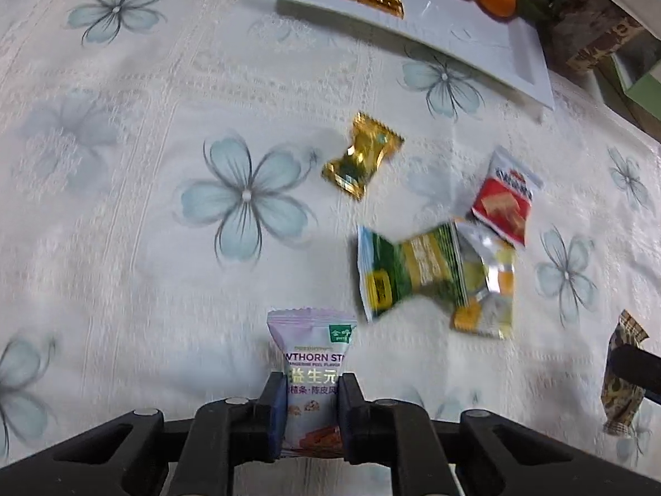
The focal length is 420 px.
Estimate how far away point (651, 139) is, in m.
0.373
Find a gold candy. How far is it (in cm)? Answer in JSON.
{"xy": [362, 162], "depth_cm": 23.8}
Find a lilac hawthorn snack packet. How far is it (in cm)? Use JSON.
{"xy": [312, 362], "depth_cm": 15.3}
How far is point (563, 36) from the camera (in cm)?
31.1
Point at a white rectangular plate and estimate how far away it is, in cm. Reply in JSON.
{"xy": [480, 33], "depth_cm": 31.2}
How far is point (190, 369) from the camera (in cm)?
20.5
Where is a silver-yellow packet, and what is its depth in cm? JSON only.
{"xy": [489, 289], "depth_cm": 24.0}
